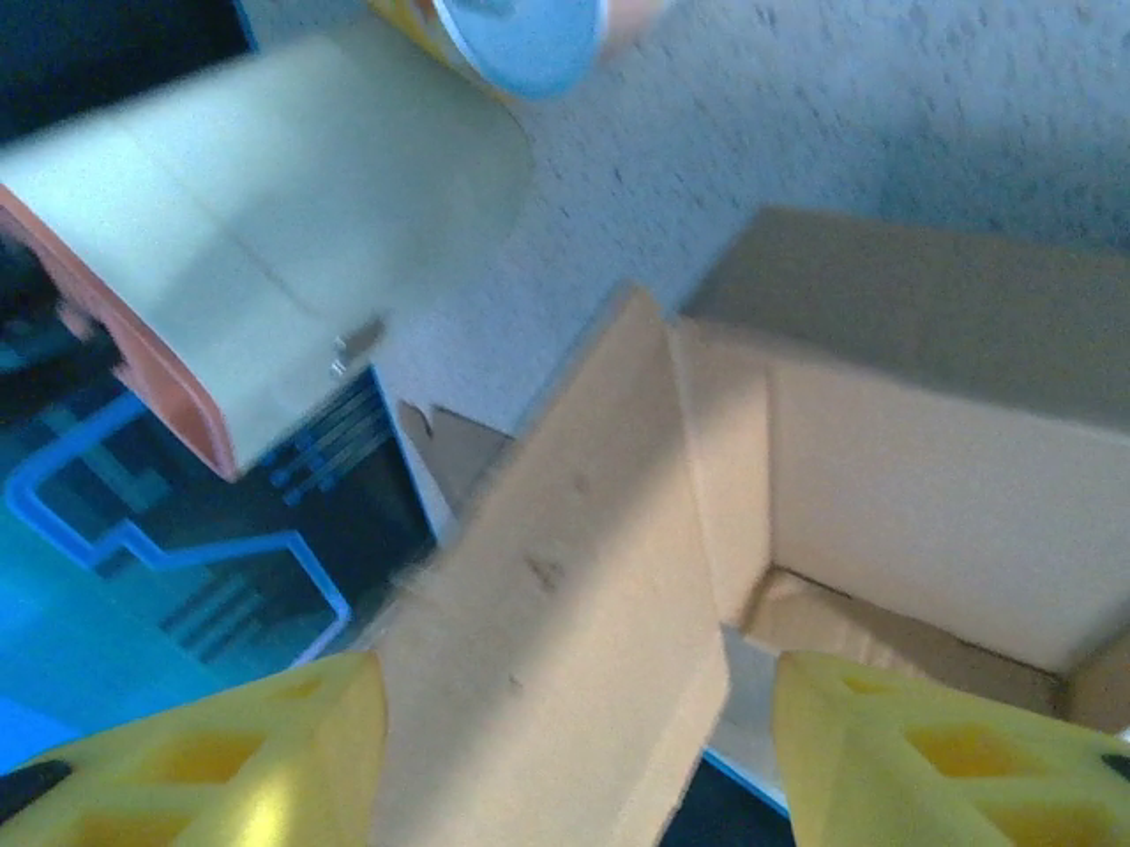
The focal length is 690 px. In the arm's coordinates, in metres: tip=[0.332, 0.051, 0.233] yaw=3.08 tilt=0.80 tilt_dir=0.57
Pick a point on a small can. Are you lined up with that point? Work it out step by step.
Small can: pixel (532, 48)
Spot straight below the gripper: (1056, 83)
Offset right in the image: about -0.147 m
Offset up in the image: about -0.006 m (measured in the arm's xy plane; from this camera angle, the point appears above the landing spot)
Image right, in the arm's axes = (cos(yaw), sin(yaw)) = (cos(3.08), sin(3.08)) = (-0.998, 0.062)
Image up, in the arm's axes = (-sin(yaw), cos(yaw)) = (-0.062, -0.998)
Move = offset right * image right + offset up * image up = -0.147 * (-0.998, 0.062) + (-0.006) * (-0.062, -0.998) = (0.147, -0.003) m
Target = tip + move = (0.332, 0.051) + (0.147, -0.003) = (0.479, 0.048) m
Distance to move = sqrt(0.147^2 + (-0.003)^2) = 0.147 m
Lined up (within 0.02 m)? 0.147 >= 0.02, so no
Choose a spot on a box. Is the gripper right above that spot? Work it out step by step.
Box: pixel (959, 554)
Spot straight below the gripper: (1056, 83)
Offset right in the image: about 0.061 m (measured in the arm's xy plane; from this camera angle, the point appears left of the landing spot)
Offset up in the image: about -0.204 m
Image right, in the arm's axes = (cos(yaw), sin(yaw)) = (cos(3.08), sin(3.08)) = (-0.998, 0.062)
Image up, in the arm's axes = (-sin(yaw), cos(yaw)) = (-0.062, -0.998)
Move = offset right * image right + offset up * image up = 0.061 * (-0.998, 0.062) + (-0.204) * (-0.062, -0.998) = (-0.048, 0.207) m
Target = tip + move = (0.332, 0.051) + (-0.048, 0.207) = (0.284, 0.258) m
Distance to move = sqrt((-0.048)^2 + 0.207^2) = 0.212 m
Lined up (within 0.02 m)? 0.212 >= 0.02, so no
